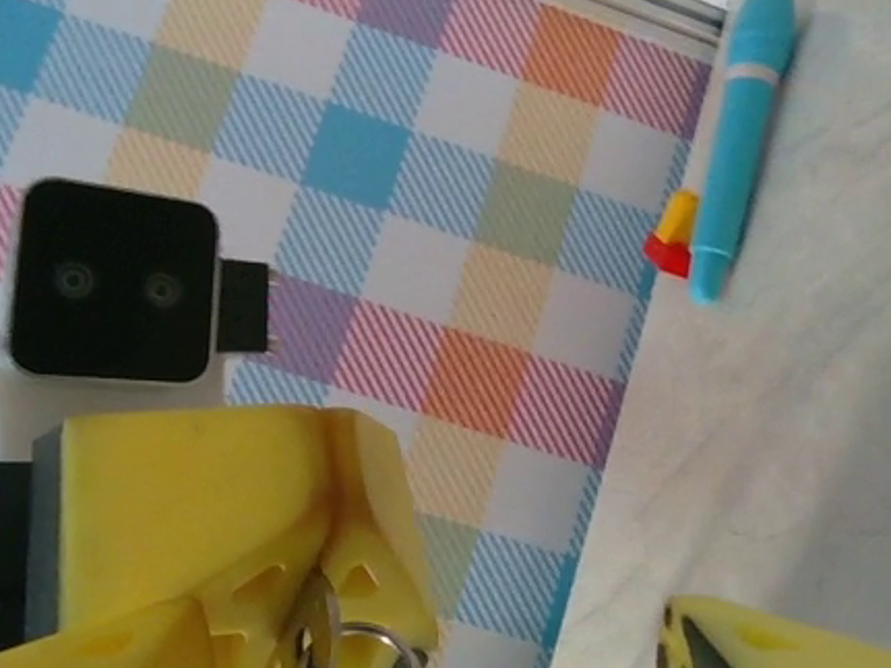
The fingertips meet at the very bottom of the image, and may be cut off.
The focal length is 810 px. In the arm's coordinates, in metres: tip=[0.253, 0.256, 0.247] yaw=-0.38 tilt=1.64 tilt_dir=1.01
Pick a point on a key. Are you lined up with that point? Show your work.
Key: pixel (325, 656)
Where the gripper would land if it went straight down: (433, 638)
Error right in the image: about -0.007 m
Error up in the image: about 0.001 m
Image right, in the arm's axes = (cos(yaw), sin(yaw)) = (cos(-0.38), sin(-0.38)) = (0.929, -0.371)
Image up, in the arm's axes = (-sin(yaw), cos(yaw)) = (0.371, 0.929)
Move = error right * image right + error up * image up = -0.007 * (0.929, -0.371) + 0.001 * (0.371, 0.929) = (-0.006, 0.004) m
New position = tip + move = (0.253, 0.256) + (-0.006, 0.004) = (0.247, 0.260) m
Length of the move = sqrt((-0.006)^2 + 0.004^2) = 0.007 m
Lined up (within 0.02 m)? 0.007 < 0.02, so yes
